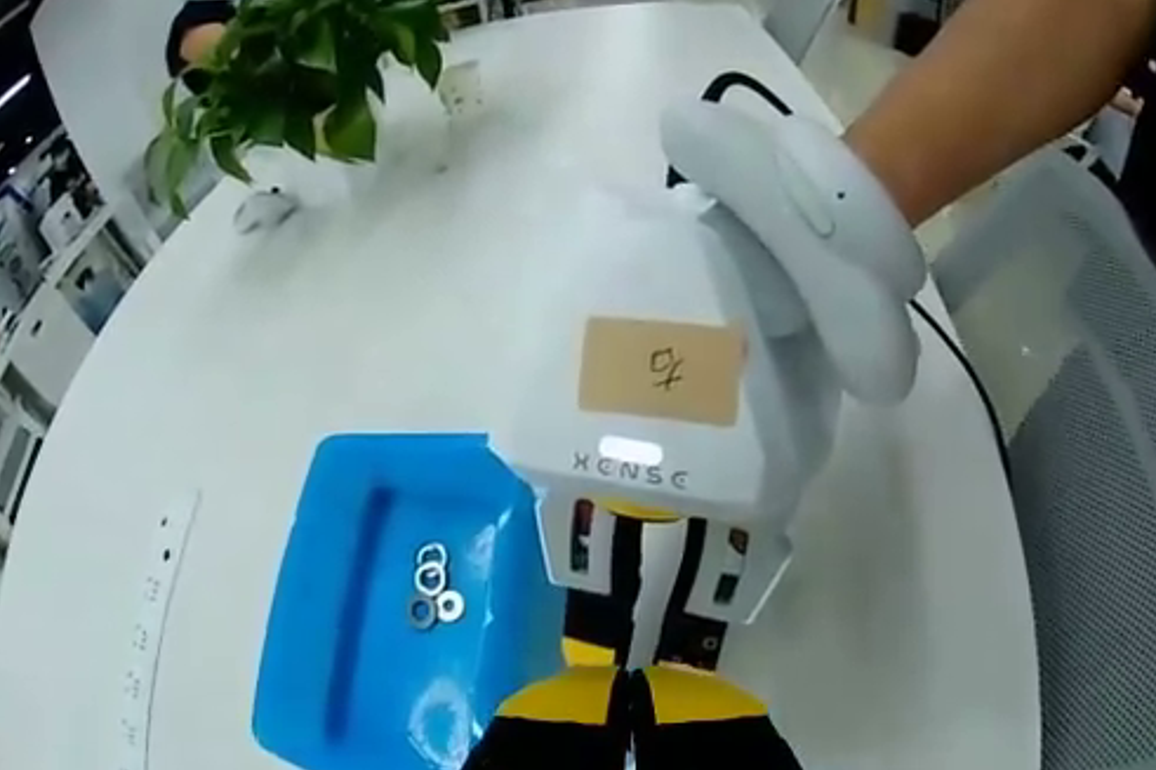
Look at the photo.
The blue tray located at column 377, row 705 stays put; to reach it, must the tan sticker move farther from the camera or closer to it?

Farther.

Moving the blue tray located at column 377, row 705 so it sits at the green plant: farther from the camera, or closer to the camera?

Farther.

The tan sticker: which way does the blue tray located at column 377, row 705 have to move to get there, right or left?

Right.

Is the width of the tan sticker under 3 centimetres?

Yes.

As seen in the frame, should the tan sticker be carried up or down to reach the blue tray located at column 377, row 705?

Down.

